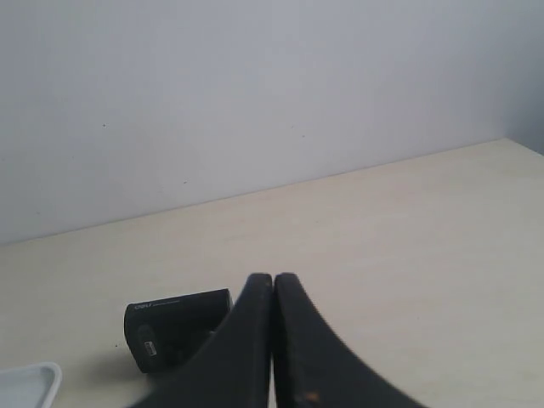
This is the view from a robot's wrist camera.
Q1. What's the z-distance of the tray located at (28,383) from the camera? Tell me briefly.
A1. The depth of the tray located at (28,383) is 40.6 cm.

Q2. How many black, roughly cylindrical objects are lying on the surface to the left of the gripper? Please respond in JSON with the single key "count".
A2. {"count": 1}

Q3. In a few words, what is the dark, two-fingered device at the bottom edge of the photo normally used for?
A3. Gripping and picking up objects

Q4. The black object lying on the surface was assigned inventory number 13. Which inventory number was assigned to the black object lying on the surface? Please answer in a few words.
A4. Inventory number 13

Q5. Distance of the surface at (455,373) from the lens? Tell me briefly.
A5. In this image, the depth of the surface at (455,373) is roughly 33.4 cm.

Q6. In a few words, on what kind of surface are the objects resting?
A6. A flat, light beige surface

